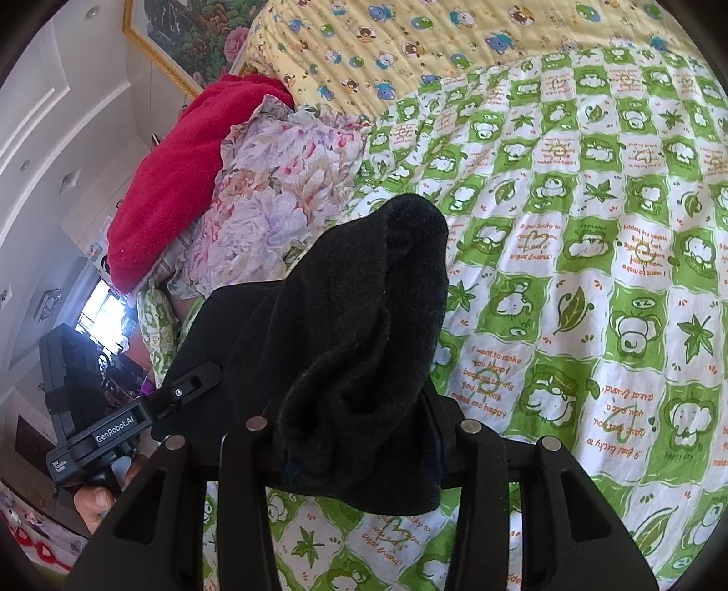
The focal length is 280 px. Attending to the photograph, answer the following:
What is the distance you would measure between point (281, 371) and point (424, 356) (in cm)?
5.5

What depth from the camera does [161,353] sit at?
1.429 ft

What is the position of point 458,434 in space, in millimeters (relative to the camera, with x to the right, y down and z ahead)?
(29, 41, 75)

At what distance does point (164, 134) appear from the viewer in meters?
1.436

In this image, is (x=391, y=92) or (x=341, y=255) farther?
(x=391, y=92)

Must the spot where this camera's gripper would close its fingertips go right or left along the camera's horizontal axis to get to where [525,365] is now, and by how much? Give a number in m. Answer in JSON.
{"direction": "right", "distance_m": 0.081}

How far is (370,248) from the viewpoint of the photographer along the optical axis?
0.096 metres

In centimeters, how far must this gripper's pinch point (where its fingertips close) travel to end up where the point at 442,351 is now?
5.6

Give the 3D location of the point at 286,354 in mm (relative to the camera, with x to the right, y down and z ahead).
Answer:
(-29, 21, 105)

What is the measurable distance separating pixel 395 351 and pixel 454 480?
4.7 centimetres

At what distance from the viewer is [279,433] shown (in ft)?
0.257

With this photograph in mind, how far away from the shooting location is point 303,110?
40.7 centimetres

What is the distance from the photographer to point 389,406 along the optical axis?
8.3 centimetres

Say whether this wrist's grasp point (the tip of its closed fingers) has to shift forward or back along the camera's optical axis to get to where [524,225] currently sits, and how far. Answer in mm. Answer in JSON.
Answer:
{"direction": "forward", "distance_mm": 34}

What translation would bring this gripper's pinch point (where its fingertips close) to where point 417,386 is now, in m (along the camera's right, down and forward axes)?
(0.017, -0.008, -0.041)

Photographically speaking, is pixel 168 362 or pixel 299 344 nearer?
pixel 299 344

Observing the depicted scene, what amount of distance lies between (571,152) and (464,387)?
19.7 centimetres

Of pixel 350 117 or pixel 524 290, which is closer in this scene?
pixel 524 290

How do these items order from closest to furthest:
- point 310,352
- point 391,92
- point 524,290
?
point 310,352, point 524,290, point 391,92

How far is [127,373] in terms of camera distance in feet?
8.864

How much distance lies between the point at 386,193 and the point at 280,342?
24.7cm

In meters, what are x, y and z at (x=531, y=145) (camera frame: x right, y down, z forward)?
(0.146, -0.134, 0.182)

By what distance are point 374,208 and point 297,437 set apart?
27.2 centimetres

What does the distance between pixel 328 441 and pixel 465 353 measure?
9.9 cm

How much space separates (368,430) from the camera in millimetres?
80

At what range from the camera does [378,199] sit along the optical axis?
30.8 centimetres

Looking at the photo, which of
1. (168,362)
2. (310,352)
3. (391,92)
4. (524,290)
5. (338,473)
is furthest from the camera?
(168,362)
